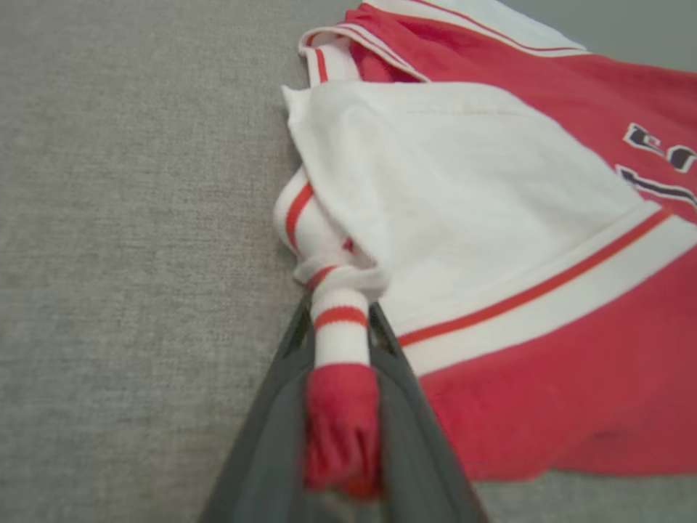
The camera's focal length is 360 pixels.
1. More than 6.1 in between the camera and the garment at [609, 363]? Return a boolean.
false
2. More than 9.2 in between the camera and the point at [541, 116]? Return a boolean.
false
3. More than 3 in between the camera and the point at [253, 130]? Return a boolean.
true
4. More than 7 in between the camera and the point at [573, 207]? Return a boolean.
false
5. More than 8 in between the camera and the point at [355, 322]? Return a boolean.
false
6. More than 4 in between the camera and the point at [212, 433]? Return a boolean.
false
